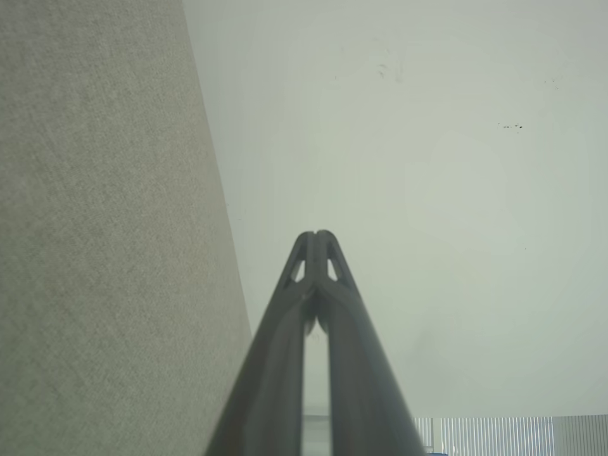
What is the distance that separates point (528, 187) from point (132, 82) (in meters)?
0.66

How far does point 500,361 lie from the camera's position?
2.736ft

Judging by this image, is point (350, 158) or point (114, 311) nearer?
point (114, 311)

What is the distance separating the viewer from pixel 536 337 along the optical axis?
0.77m

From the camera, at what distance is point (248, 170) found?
24.74 inches

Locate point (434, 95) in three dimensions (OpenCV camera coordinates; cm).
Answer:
(22.7, -23.1, 51.7)

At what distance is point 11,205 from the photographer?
142 mm

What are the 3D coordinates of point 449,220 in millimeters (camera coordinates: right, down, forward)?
(308, -15, 635)

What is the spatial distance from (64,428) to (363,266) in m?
0.65

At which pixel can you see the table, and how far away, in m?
[50,222], 0.162 m

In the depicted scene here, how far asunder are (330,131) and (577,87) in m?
0.43

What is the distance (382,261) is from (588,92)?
50.6cm

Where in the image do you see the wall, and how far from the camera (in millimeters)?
(481, 209), 608 millimeters

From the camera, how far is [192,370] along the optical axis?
32.2 centimetres

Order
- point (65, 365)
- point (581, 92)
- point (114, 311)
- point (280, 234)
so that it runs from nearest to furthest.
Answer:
point (65, 365)
point (114, 311)
point (581, 92)
point (280, 234)

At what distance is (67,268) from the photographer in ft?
0.56

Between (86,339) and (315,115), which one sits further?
(315,115)

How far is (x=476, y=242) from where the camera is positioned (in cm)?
65.0

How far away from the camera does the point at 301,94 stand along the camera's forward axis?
534 mm
